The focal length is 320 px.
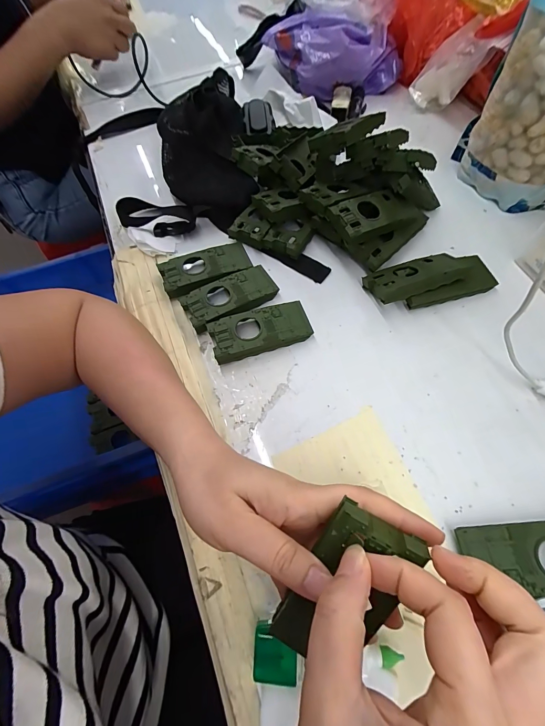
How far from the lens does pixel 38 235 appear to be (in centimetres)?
77.4

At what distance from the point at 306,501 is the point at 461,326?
274mm

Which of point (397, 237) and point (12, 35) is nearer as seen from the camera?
point (397, 237)

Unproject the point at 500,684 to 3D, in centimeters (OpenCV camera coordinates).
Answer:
(8.4, 11.8, 11.8)

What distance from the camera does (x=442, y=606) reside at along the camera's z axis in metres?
0.13

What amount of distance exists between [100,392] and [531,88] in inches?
20.85

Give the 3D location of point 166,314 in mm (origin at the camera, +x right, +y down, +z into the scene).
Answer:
(-120, -55, 365)

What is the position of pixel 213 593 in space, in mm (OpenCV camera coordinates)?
(-45, 179, 249)

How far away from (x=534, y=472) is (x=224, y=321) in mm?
314

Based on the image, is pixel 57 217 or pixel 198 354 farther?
pixel 57 217

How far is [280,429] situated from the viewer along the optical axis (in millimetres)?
304

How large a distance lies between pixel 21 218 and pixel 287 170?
68.6cm

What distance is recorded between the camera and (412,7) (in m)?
0.47

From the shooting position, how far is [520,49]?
336 millimetres

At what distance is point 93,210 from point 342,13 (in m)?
0.61

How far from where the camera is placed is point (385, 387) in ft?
1.04

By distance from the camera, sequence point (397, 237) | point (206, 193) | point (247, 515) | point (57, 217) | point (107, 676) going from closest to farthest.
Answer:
point (247, 515)
point (107, 676)
point (397, 237)
point (206, 193)
point (57, 217)

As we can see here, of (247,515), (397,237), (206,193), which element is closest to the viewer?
(247,515)

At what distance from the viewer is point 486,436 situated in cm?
29.3

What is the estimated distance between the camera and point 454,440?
11.55 inches

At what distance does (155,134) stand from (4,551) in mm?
613

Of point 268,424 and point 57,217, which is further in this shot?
point 57,217

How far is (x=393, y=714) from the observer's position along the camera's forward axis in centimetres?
11.6
